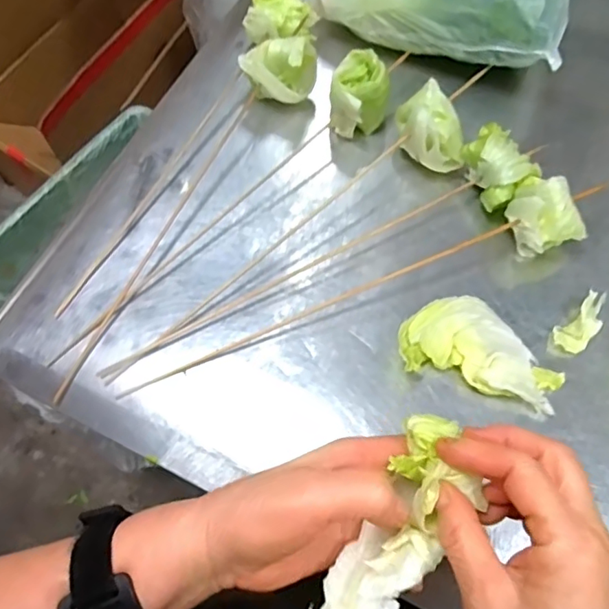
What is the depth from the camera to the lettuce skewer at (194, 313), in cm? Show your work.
Opposite edges: (114, 377), (488, 65)
Physical size parallel to the image plane ≈ 37.6 cm
Apparent size = √((488 − 114)² + (377 − 65)²) = 487 px
Focal length ≈ 550 px
Depth = focal length × physical size ÷ apparent size = 550 × 37.6 ÷ 487 = 42.5 cm
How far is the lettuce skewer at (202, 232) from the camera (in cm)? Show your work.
Opposite edges: (49, 365), (406, 54)
Physical size parallel to the image plane ≈ 37.5 cm
Apparent size = √((406 − 49)² + (365 − 54)²) = 473 px
Depth = focal length × physical size ÷ apparent size = 550 × 37.5 ÷ 473 = 43.6 cm
